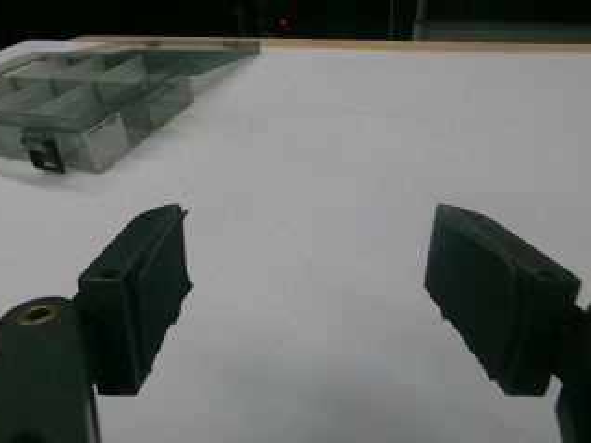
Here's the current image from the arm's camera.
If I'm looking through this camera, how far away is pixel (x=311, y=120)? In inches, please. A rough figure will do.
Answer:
roughly 12in
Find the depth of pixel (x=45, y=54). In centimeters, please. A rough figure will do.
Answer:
roughly 39cm
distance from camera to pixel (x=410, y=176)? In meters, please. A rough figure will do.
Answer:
roughly 0.25m
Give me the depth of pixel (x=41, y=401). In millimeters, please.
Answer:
roughly 48mm
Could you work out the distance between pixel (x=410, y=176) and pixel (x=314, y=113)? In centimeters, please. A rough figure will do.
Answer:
roughly 11cm
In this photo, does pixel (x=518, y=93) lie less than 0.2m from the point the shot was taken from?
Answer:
no
